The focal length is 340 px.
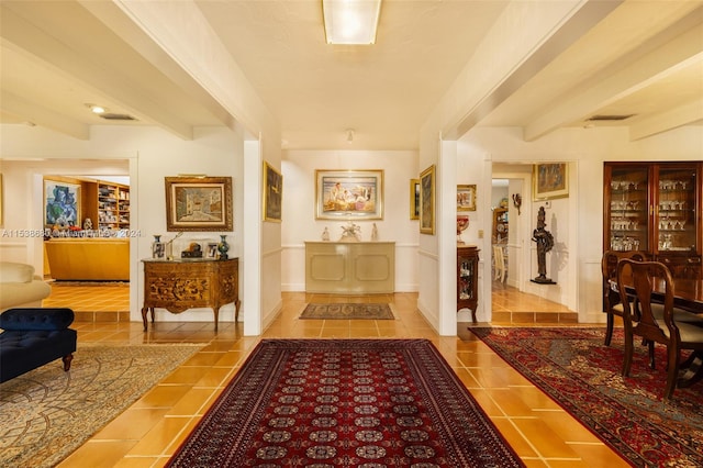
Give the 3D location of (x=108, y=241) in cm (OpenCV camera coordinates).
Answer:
(-477, 14, 665)

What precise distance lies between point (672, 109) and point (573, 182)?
1.25m

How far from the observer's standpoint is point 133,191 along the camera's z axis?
14.6 ft

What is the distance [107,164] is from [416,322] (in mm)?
6137

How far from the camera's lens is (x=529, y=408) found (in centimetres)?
228

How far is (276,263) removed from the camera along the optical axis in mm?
4703

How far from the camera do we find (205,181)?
14.6 ft

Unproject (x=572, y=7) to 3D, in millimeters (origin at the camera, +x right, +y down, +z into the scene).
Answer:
(1006, -1031, 1541)

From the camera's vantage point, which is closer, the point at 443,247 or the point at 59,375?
the point at 59,375

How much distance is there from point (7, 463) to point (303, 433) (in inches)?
58.4

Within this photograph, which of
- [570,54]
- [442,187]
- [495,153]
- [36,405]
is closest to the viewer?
[36,405]

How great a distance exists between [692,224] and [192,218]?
22.2ft

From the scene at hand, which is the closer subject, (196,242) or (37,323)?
(37,323)

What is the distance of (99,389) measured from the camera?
99.7 inches

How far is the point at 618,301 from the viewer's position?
140 inches

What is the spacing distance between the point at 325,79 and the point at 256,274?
2179 millimetres

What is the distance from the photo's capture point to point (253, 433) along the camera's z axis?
6.42 feet

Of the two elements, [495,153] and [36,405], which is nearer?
[36,405]

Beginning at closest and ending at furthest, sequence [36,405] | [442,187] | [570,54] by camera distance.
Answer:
[36,405], [570,54], [442,187]

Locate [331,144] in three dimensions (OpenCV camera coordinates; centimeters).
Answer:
(-35, -156, 591)

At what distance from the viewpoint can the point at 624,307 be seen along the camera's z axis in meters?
2.77

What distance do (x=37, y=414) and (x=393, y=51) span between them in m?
3.60

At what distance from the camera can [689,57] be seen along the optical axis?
2.39 metres
